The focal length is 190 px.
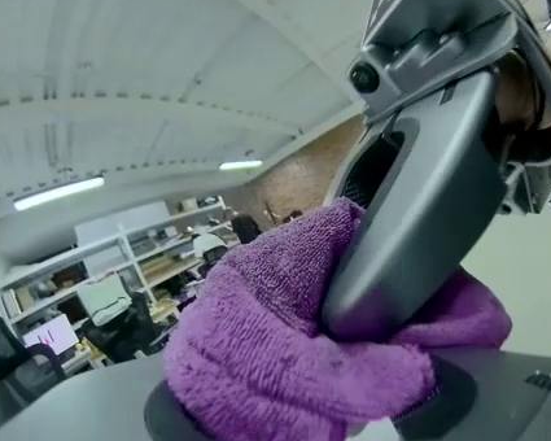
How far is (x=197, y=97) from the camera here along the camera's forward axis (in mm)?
2373

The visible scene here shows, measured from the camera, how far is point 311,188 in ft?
15.615

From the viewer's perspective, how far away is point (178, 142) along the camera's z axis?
3149mm

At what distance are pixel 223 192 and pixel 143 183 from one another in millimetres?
2116

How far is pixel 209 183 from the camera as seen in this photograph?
4.700 m

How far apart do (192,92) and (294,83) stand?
1.571m

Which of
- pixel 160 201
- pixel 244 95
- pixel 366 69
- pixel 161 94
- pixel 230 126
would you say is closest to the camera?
pixel 366 69

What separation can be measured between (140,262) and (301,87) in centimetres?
374.1

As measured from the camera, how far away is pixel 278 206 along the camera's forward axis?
17.977 feet

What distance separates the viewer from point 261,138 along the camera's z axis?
432.1cm

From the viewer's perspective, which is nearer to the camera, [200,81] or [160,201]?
[200,81]

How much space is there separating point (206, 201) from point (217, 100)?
75.02 inches

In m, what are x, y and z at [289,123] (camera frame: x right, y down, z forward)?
(0.267, -2.200, 4.229)

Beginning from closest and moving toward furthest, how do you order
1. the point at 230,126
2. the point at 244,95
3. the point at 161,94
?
1. the point at 161,94
2. the point at 244,95
3. the point at 230,126

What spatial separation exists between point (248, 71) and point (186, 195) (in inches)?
119.93

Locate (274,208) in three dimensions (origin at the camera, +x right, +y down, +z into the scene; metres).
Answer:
(-0.043, -0.349, 5.553)

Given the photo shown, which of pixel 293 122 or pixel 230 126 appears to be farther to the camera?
pixel 293 122

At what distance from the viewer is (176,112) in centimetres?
225.9

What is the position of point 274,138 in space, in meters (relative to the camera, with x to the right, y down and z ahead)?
(-0.072, -1.967, 4.547)

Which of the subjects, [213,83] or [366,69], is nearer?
[366,69]

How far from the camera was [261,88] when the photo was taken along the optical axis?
2705 mm

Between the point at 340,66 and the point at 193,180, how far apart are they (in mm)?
3684

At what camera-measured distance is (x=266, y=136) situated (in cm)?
436.6
